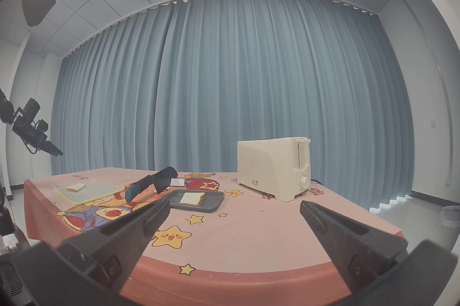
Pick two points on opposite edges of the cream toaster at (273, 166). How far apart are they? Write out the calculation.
True size ≈ 15.1 cm
Edge pixels: (273, 139), (274, 196)
Size in pixels = √((274 - 273)² + (196 - 139)²) = 57 px
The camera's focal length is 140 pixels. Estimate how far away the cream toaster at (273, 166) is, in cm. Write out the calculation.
Distance from the camera = focal length × true size / size in pixels = 140 × 15.1 / 57 = 37.1 cm
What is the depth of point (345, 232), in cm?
5.2
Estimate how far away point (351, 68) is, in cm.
115.3
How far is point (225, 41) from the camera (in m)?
1.290
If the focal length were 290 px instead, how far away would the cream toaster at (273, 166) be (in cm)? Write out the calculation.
Distance from the camera = focal length × true size / size in pixels = 290 × 15.1 / 57 = 76.8 cm
